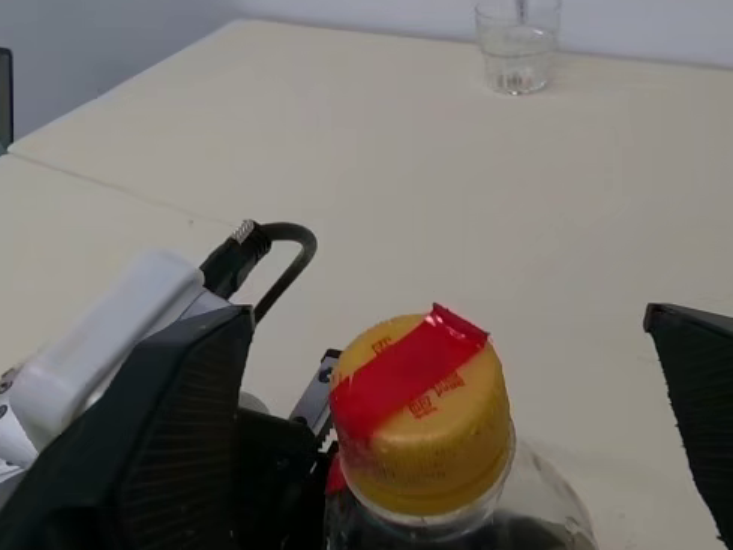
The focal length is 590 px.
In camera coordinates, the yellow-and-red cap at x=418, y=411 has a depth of 0.09 metres.
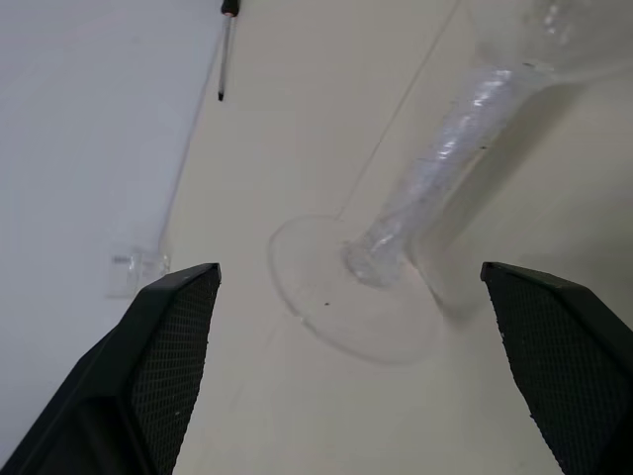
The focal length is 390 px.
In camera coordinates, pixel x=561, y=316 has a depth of 0.07 metres.
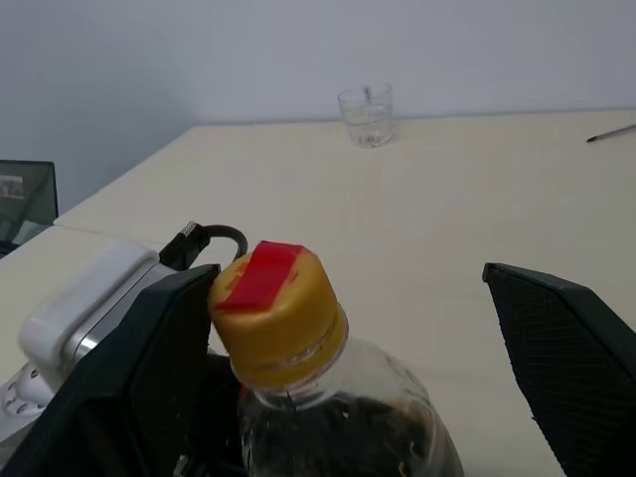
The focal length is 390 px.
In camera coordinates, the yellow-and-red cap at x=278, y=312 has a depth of 0.08 metres.
